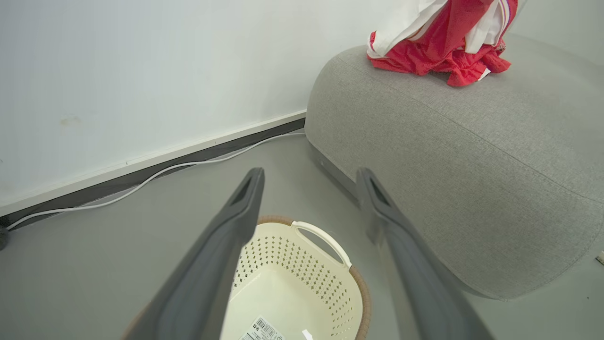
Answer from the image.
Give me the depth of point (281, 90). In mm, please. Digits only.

623

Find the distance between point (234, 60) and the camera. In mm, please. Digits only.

490

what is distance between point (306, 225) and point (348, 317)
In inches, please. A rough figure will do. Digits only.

6

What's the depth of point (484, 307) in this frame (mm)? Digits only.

417

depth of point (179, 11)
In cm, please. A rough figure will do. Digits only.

37

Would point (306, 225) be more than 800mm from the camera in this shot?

no

